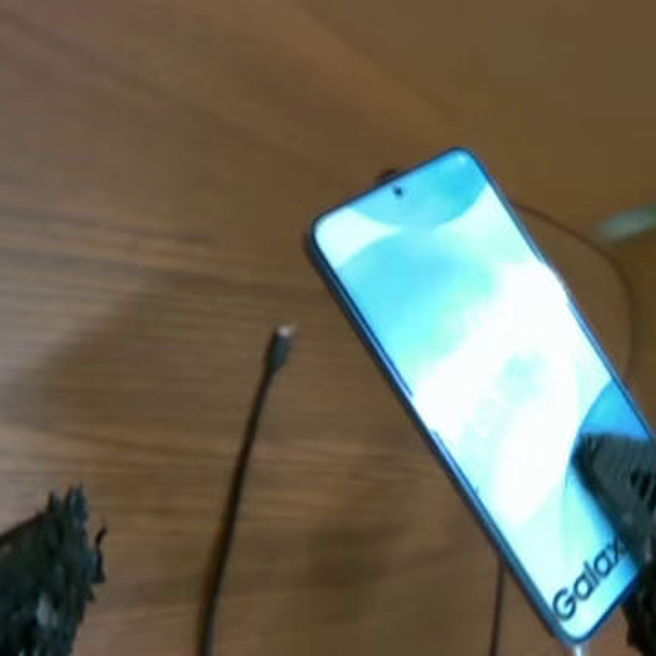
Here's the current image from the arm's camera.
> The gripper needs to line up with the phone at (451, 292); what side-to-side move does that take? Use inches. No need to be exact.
1 inch to the right
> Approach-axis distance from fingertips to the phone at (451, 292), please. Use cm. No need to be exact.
11 centimeters
